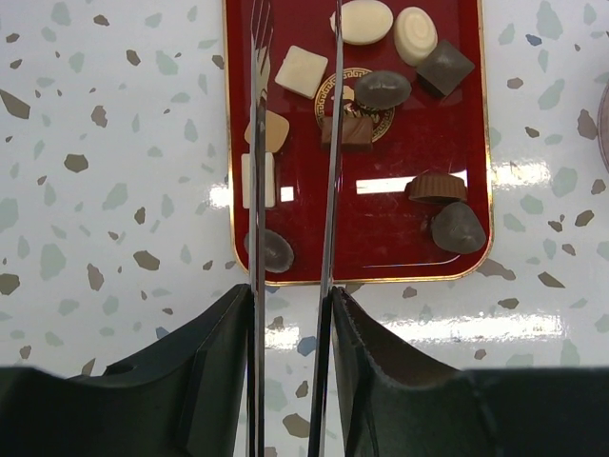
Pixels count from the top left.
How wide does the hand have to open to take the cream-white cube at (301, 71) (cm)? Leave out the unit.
2.7
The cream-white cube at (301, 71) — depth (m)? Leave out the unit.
0.243
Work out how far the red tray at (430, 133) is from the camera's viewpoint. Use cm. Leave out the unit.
25.2
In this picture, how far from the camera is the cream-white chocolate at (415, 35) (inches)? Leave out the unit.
9.4
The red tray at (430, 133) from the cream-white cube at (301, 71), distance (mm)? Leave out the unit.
96
